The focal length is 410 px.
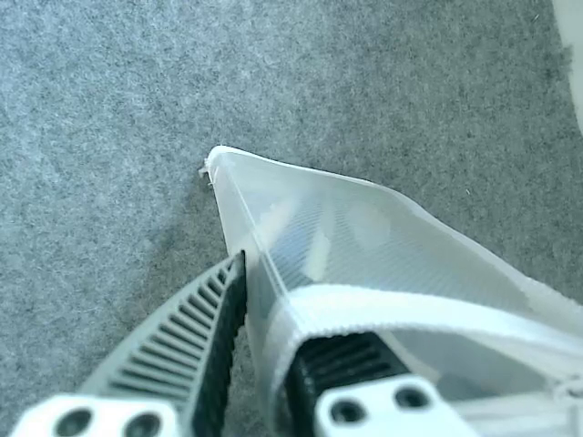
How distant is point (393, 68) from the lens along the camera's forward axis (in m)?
0.304

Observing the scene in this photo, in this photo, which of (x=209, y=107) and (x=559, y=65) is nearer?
(x=209, y=107)

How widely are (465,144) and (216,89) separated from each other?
19.7 centimetres

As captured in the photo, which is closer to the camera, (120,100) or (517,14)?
(120,100)

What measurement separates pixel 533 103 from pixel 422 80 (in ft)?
0.362

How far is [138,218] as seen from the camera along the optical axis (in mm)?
258

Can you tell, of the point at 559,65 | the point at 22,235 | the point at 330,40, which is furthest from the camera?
the point at 559,65

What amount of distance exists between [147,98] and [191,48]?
0.141 ft

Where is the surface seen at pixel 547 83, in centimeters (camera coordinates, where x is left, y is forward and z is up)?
(-21.8, 35.1, 11.8)

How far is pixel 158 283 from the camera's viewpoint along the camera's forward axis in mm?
263

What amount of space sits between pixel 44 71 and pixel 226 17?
0.114m

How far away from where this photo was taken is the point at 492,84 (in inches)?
13.13

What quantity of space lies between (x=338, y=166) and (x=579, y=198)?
233 millimetres

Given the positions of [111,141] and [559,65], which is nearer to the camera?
[111,141]

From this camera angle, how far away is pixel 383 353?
8.8cm

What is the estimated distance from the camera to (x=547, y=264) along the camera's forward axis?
14.03 inches

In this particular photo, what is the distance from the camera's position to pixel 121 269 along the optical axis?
25.7 cm

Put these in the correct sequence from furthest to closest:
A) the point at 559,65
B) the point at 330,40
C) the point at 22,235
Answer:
1. the point at 559,65
2. the point at 330,40
3. the point at 22,235

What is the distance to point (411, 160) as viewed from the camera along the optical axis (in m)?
0.311

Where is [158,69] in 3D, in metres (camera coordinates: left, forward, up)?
(0.082, 0.258, 0.095)

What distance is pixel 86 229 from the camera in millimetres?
250

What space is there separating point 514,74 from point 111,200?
1.067ft

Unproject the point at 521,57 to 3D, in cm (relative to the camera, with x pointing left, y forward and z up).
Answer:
(-19.1, 34.3, 13.7)
